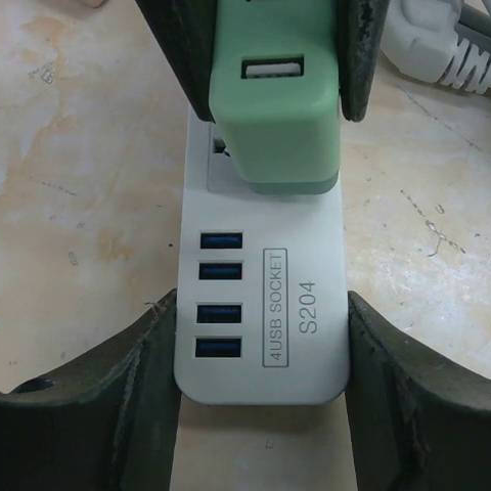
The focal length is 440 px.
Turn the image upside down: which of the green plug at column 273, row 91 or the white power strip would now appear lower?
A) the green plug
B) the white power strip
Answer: A
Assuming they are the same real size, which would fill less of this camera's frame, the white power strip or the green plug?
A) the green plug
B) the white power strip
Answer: B
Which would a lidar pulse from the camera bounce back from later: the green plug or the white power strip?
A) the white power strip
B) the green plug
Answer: A
